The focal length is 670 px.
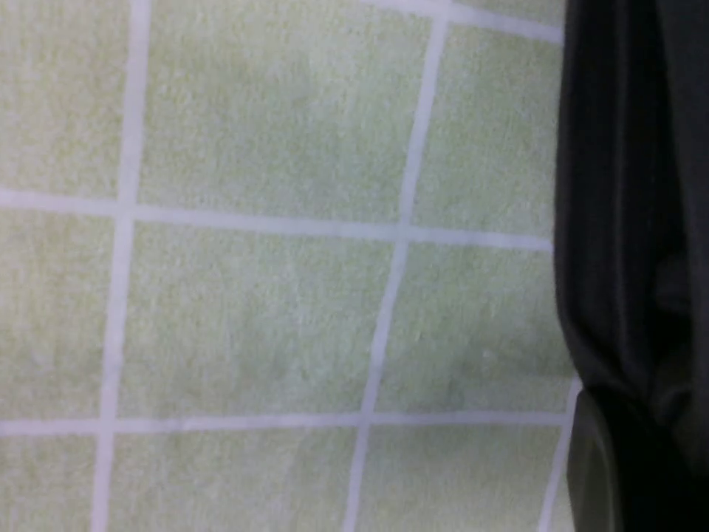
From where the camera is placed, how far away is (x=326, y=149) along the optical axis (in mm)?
113

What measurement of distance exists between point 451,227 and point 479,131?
0.018 m

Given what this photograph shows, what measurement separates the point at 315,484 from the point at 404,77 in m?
0.079

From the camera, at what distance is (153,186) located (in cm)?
10.5

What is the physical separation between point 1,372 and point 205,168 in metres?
0.044

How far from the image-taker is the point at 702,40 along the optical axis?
0.356 ft

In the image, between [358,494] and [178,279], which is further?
[358,494]

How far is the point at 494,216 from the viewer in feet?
0.417

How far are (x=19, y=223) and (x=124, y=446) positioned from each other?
0.136 feet

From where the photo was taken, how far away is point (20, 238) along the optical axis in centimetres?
10.0

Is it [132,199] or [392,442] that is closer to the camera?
[132,199]

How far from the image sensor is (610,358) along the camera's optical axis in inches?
4.75

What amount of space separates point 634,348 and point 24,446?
104 mm

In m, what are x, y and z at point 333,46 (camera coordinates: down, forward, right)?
(-0.035, 0.108, -0.003)

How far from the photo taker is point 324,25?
0.350 ft

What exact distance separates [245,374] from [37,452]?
0.116ft

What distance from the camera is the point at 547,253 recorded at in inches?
5.23

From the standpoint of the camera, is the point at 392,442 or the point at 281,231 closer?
the point at 281,231

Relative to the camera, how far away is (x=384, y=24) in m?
0.110

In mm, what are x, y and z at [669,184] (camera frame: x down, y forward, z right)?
(-14, 116, 55)

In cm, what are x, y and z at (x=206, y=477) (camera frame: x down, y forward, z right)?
(3.9, 12.3, -2.7)
